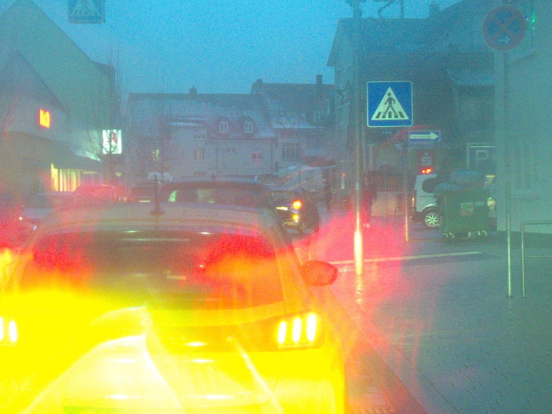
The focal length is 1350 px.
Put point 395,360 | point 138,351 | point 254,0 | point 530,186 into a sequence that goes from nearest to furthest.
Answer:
point 138,351, point 395,360, point 254,0, point 530,186

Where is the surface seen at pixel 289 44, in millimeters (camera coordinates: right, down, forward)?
(216, -2642, 22171)

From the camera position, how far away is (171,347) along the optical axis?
534cm

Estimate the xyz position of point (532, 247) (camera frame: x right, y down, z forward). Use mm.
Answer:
(5153, 818, 27447)

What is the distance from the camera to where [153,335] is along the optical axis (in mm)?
5328

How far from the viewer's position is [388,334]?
14054mm

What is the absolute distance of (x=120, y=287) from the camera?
18.2 feet

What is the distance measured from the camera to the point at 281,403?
539 cm

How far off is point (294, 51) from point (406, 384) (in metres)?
12.5

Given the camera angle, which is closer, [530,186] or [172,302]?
[172,302]

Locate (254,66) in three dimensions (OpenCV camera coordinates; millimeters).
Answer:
(-350, -2295, 22253)

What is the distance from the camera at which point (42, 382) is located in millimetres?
5329

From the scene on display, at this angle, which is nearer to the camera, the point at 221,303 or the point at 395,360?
the point at 221,303

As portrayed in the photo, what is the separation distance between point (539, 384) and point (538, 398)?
66 cm

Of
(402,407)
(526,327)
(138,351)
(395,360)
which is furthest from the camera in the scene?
(526,327)

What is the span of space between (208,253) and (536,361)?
20.4 ft

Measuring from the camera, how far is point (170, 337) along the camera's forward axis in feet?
17.6

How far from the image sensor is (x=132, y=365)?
17.5 feet

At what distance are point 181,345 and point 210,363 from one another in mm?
134

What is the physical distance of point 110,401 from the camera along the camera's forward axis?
5.34 metres

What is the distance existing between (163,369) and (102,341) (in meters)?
0.27

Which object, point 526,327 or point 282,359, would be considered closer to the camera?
point 282,359

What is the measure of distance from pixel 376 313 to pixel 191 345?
35.0 feet
